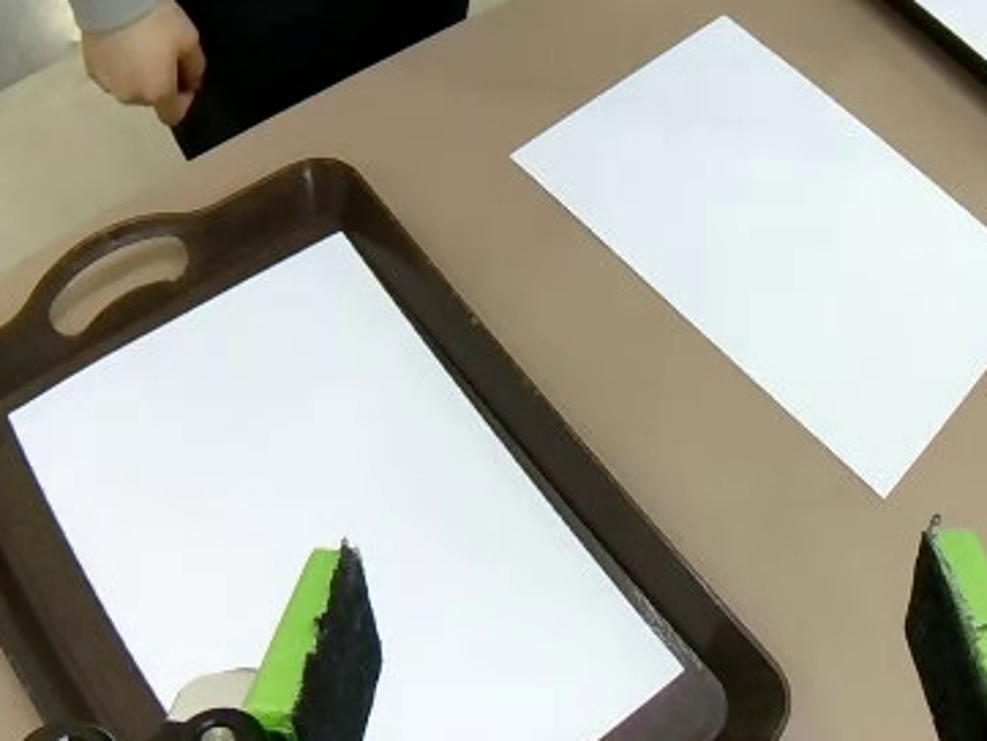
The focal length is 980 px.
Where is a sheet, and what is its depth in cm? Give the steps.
Pixel: (756, 205)
Endpoints: (625, 79), (967, 392)
Size in the image = sqrt((967 - 625)**2 + (392 - 79)**2) = 464 px
Real size ~ 29.5 cm
Depth = focal length * real size / size in the image = 980 * 29.5 / 464 = 62.3 cm
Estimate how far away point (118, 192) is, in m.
1.525
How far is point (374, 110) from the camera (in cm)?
59.2
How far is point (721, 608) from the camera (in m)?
0.439
